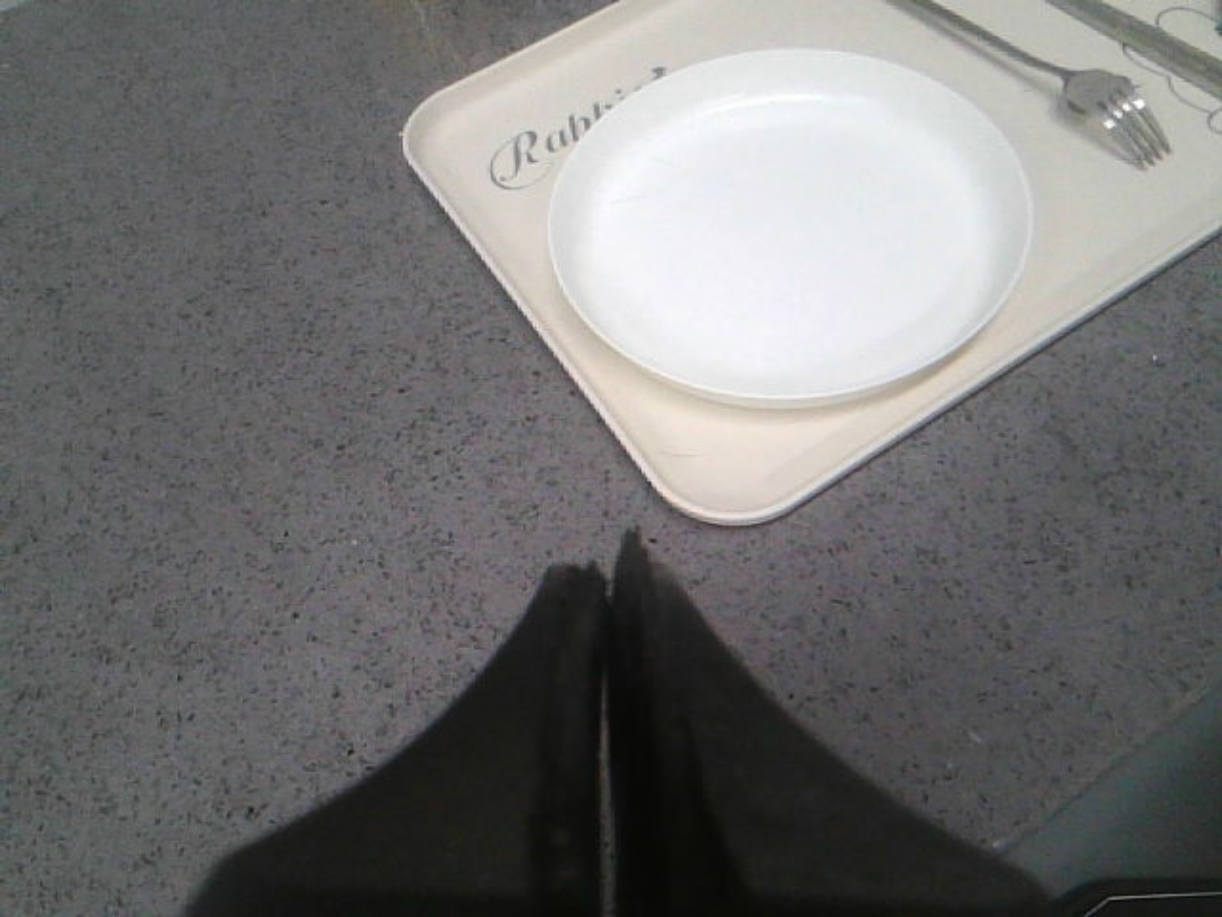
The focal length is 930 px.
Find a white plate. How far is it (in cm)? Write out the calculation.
Position in the image: (787, 228)
Opposite edges: (548, 228), (1032, 228)
Apparent span = 1032 - 548 = 484 px
Real span ~ 18.3 cm
Distance from the camera = focal length * real span / apparent span = 930 * 18.3 / 484 = 35.2 cm
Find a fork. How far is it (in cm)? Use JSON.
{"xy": [1104, 96], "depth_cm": 39.5}
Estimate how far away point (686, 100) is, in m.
0.415
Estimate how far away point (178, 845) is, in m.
0.284
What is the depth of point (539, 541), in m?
0.323
